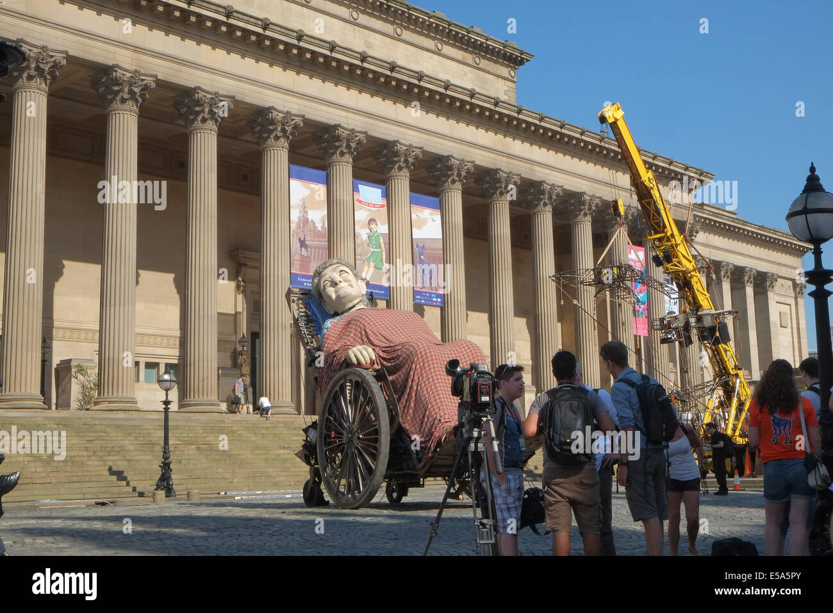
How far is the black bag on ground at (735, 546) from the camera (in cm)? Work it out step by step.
Edge pixels: (711, 546), (756, 546)
Actual span ≈ 37.7 cm
Span in pixels = 756 - 711 = 45 px
Focal length ≈ 900 px
Depth = focal length × actual span / span in pixels = 900 × 37.7 / 45 = 754.0 cm
